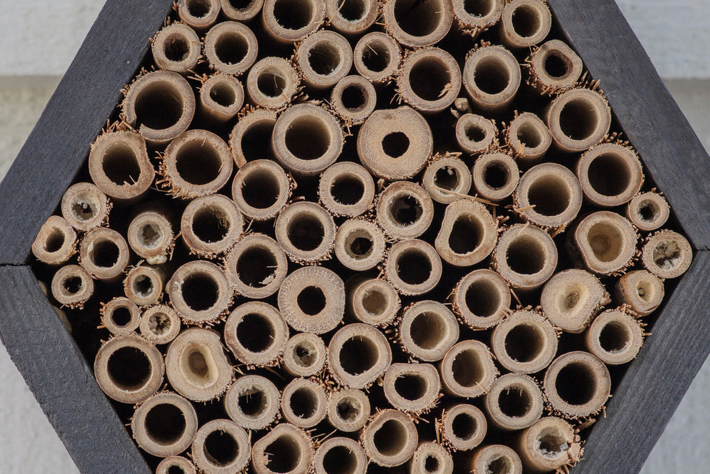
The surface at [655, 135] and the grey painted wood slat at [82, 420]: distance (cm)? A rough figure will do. 15 cm.
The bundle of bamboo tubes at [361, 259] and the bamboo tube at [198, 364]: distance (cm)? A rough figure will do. 5 cm.
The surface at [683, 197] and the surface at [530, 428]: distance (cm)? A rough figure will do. 7 cm.
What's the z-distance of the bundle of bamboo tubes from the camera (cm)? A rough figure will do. 26 cm.
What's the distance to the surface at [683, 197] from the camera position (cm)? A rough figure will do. 26 cm.
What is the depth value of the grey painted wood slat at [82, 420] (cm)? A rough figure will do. 25 cm.
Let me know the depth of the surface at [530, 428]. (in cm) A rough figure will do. 26 cm.
